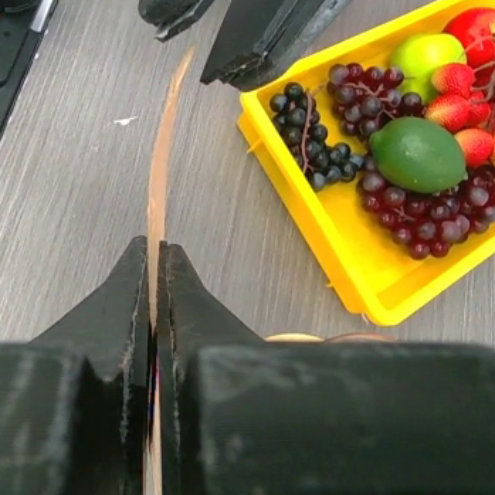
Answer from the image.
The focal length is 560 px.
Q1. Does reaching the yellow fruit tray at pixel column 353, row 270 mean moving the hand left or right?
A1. That's right.

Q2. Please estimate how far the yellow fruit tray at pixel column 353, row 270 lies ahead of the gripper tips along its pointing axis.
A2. 0.168 m.

